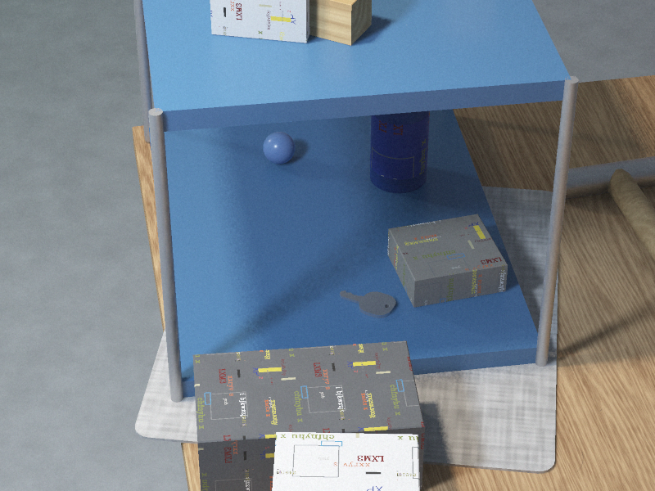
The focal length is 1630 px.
Q1. How do the ball at x=278, y=147 and the box at x=296, y=403 compare, which is closer to the camera? Answer in a sentence.
A1. In the comparison between the ball at x=278, y=147 and the box at x=296, y=403, the closer to the camera is the box.

Q2. Next: pixel x=28, y=458 or pixel x=429, y=309, which is closer to the camera? Answer in a sentence.
A2. When pixel x=28, y=458 and pixel x=429, y=309 are compared by distance to the camera, the closer is pixel x=429, y=309.

Q3. Depth check: which is nearer the camera, pixel x=115, y=456 or pixel x=398, y=141? Answer in a sentence.
A3. Between pixel x=115, y=456 and pixel x=398, y=141, the one closer to the camera is pixel x=398, y=141.

Q4. Looking at this photo, what's the depth of the key at x=372, y=303? No need to be exact. Answer in a sentence.
A4. In camera coordinates, the key at x=372, y=303 has a depth of 1.3 metres.

Q5. For this image, is pixel x=373, y=224 less than 2 metres away from the camera? (yes/no)
A5. yes

Q6. I want to know how far pixel x=367, y=261 is from the camera. No need to be exact. Tell me briefly.
A6. The z-distance from the camera to pixel x=367, y=261 is 1.4 metres.

Q7. What depth does the camera see pixel x=381, y=146 at? No need to be exact. Tell me briefly.
A7. Pixel x=381, y=146 lies at roughly 1.4 metres from the camera.

